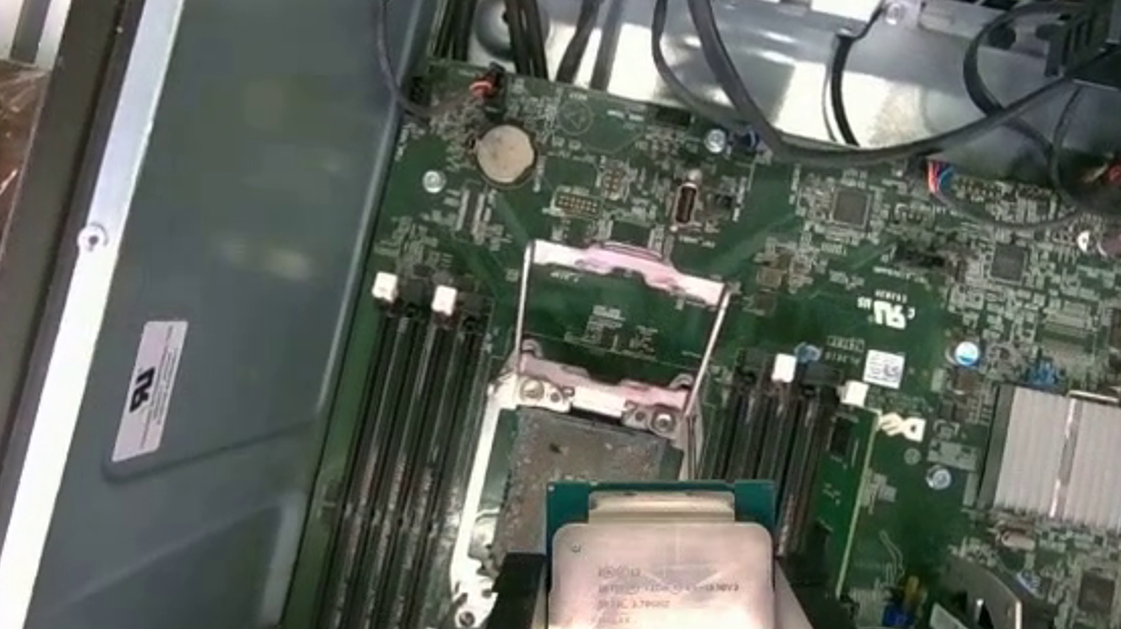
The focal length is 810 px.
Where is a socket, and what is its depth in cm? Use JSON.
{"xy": [581, 450], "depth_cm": 27.5}
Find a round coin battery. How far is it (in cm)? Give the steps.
Pixel: (504, 150)
Edges: (488, 127), (523, 180)
Size in the image = sqrt((523 - 488)^2 + (180 - 127)^2) = 64 px
Actual size ≈ 2.2 cm
Distance = focal length * actual size / size in the image = 810 * 2.2 / 64 = 27.8 cm
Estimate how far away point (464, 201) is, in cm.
28.5
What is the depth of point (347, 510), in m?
0.28
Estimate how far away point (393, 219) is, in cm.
28.5
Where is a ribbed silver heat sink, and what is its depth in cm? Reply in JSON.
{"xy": [1065, 458], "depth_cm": 26.8}
